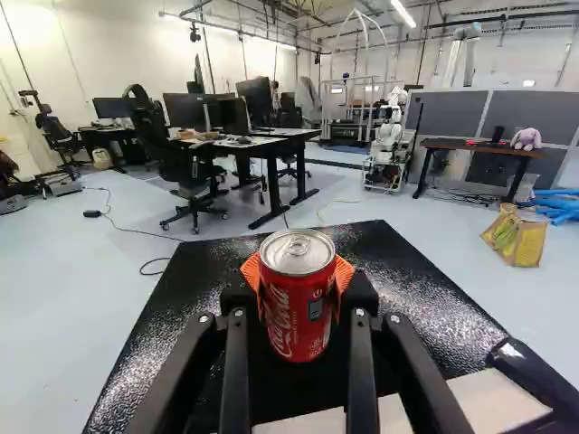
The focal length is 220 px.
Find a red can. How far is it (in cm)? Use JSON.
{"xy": [296, 258], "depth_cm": 15.5}
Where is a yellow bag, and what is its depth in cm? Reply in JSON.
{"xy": [517, 239], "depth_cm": 150.5}
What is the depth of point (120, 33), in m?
3.95
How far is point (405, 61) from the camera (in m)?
5.92
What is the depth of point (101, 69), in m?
3.97
